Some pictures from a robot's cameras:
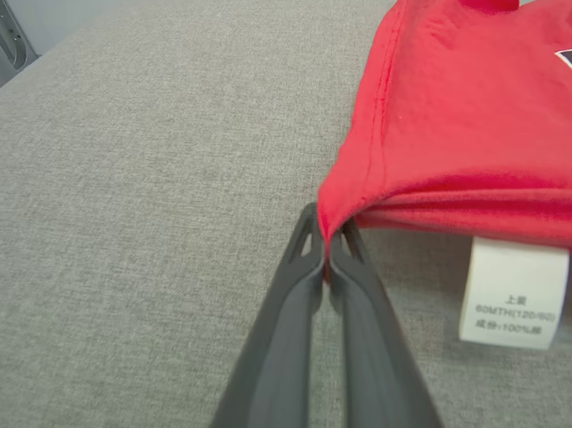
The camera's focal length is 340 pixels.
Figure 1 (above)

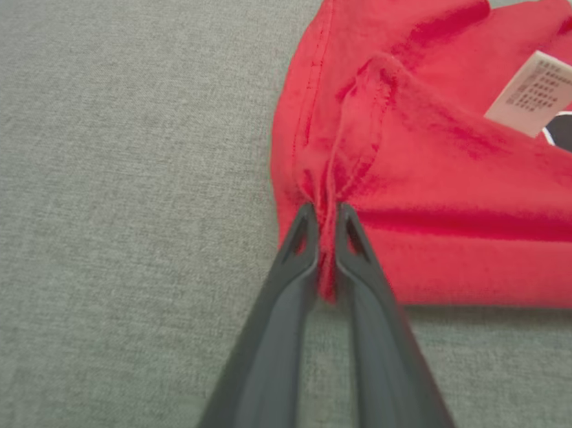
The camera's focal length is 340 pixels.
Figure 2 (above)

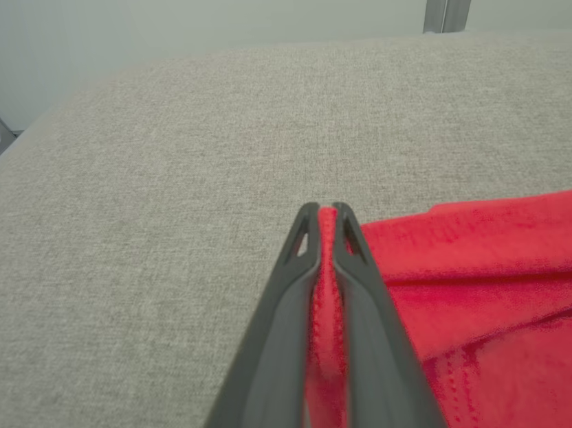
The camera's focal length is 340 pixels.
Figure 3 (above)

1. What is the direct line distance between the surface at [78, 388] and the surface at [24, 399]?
2.2cm.
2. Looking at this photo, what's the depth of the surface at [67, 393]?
13.1cm.
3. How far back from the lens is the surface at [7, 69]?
70.9cm.
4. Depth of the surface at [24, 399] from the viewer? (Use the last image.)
13.4cm.
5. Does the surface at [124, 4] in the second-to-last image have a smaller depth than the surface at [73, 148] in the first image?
No.
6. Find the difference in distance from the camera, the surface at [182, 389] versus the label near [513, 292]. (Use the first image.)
2.7cm.
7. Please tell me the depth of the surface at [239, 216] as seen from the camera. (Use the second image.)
13.6cm.
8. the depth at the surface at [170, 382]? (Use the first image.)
12.4cm.
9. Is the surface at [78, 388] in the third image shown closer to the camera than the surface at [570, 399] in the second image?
No.
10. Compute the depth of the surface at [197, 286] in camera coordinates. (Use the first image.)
14.1cm.
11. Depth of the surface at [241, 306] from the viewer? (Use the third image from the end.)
13.5cm.
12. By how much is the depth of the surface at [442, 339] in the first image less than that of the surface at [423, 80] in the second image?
4.9cm.
